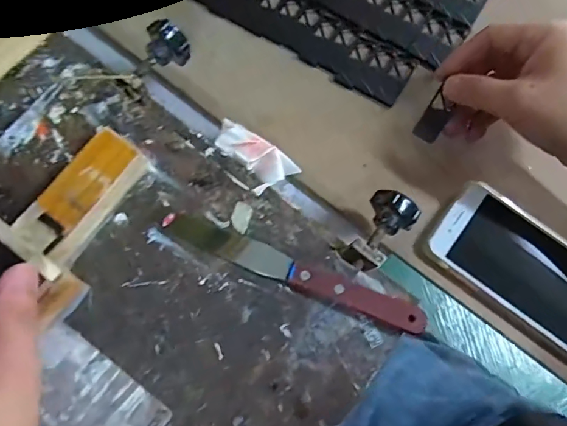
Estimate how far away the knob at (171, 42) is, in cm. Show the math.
Edge pixels: (164, 18), (164, 65)
Actual size across the line of sight ≈ 3.8 cm
Size in pixels = 65 - 18 = 47 px
Focal length ≈ 450 px
Distance from the camera = focal length × actual size / size in pixels = 450 × 3.8 / 47 = 36.4 cm
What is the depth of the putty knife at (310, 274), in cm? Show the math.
Edge pixels: (163, 220), (426, 326)
Actual size across the line of sight ≈ 18.8 cm
Size in pixels = √((426 - 163)² + (326 - 220)²) = 284 px
Distance from the camera = focal length × actual size / size in pixels = 450 × 18.8 / 284 = 29.8 cm
